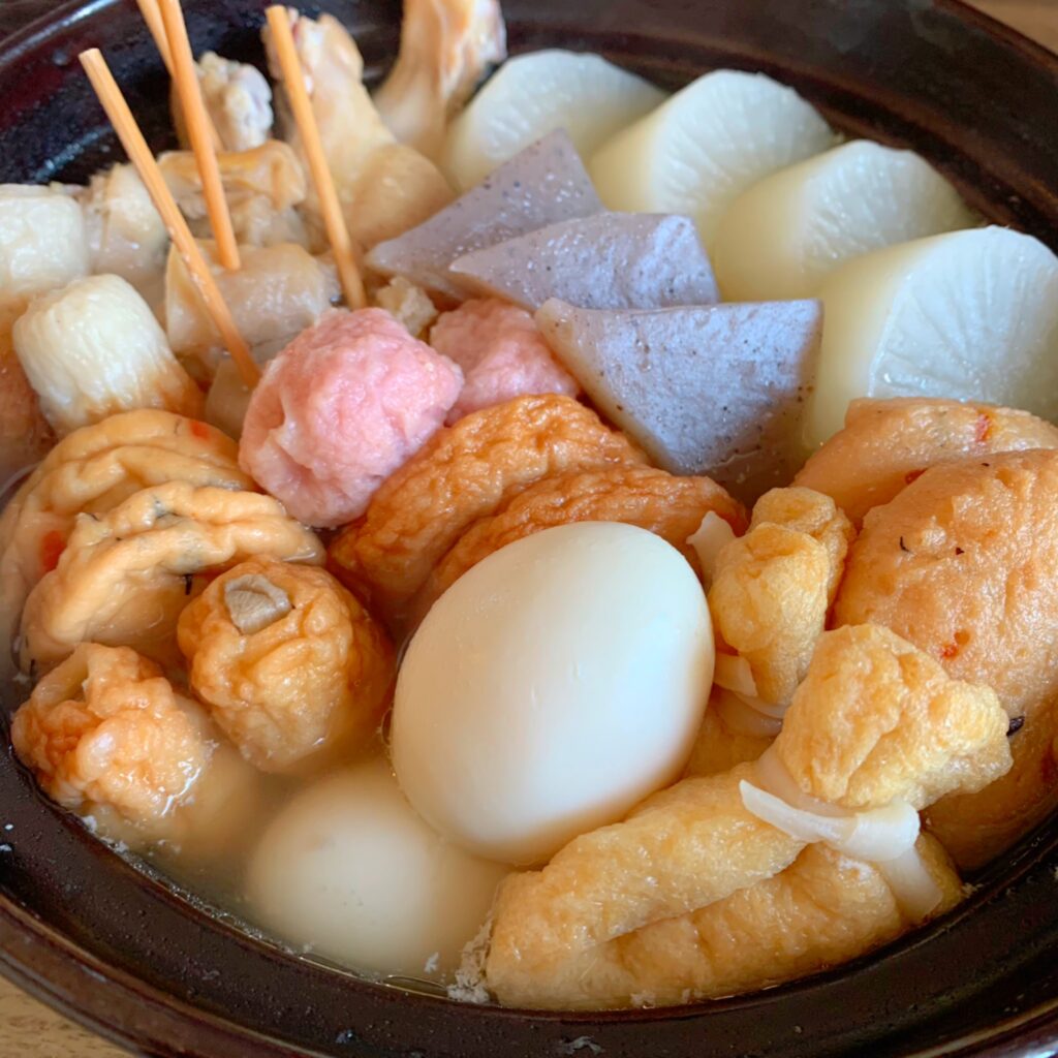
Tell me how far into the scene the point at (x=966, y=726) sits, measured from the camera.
That's 26.7cm.
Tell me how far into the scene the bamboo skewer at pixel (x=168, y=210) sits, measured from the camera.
That's 33.5cm.
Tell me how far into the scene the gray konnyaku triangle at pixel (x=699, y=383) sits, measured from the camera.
That's 34.1cm.
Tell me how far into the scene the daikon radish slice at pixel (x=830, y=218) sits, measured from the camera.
That's 37.1cm.
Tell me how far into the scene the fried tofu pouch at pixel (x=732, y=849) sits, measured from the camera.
That's 27.0cm.
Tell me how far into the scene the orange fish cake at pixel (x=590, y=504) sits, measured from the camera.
That's 31.5cm.
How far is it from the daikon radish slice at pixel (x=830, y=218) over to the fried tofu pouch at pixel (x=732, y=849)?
About 16.2cm.
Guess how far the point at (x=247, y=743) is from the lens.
Close to 30.8cm.
